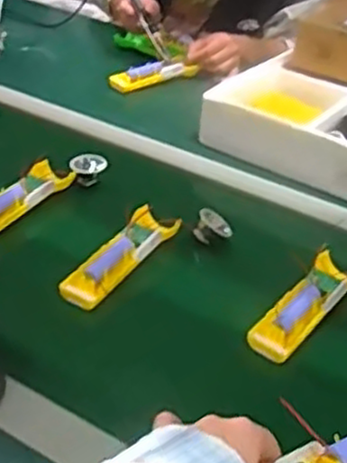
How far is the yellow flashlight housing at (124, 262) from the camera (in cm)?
77.1
